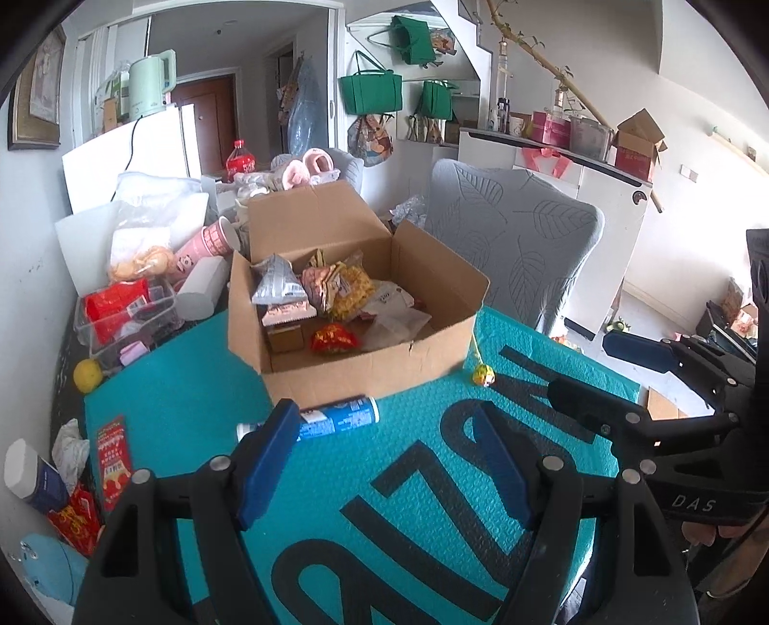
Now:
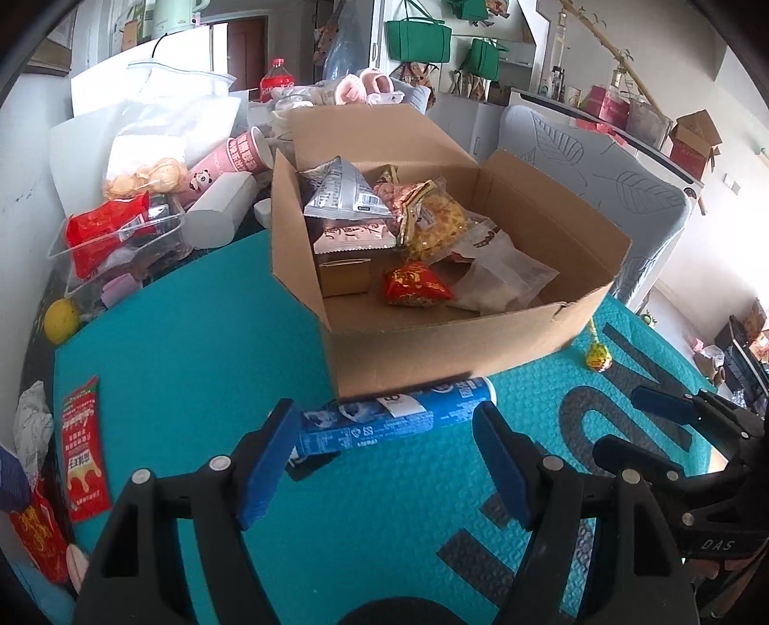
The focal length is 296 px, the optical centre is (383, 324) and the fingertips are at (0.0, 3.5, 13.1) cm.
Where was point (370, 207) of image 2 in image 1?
[293, 293]
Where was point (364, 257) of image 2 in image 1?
[296, 325]
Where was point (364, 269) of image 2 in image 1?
[298, 332]
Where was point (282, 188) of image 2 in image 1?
[236, 282]
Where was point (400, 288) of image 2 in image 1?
[321, 343]
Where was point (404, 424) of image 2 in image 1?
[314, 427]
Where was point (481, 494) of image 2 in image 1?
[371, 474]
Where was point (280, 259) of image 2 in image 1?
[233, 337]
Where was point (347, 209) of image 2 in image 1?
[278, 296]
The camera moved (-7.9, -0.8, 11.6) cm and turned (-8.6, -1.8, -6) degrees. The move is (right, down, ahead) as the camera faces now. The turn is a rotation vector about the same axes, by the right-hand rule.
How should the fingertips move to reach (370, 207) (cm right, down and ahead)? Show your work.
Match in image 1: (293, 293)
Lens distortion: too large to triangulate
Depth: about 21.4 cm
Right of the camera: about -1.0 cm
Down from the camera: about -9.0 cm
From the fingertips = (right, down, depth) - fingertips = (-1.0, -9.0, 21.4) - (0.0, 3.5, 13.1) = (-1.0, -12.5, 8.3) cm
Between the fingers? no
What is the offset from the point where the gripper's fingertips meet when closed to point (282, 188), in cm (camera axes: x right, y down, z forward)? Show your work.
Match in image 1: (236, 282)
Lens distortion: too large to triangulate
Depth: about 18.3 cm
Right of the camera: about -7.1 cm
Down from the camera: about -9.6 cm
From the fingertips = (right, down, depth) - fingertips = (-7.1, -9.6, 18.3) - (0.0, 3.5, 13.1) = (-7.1, -13.1, 5.2) cm
Between the fingers? no
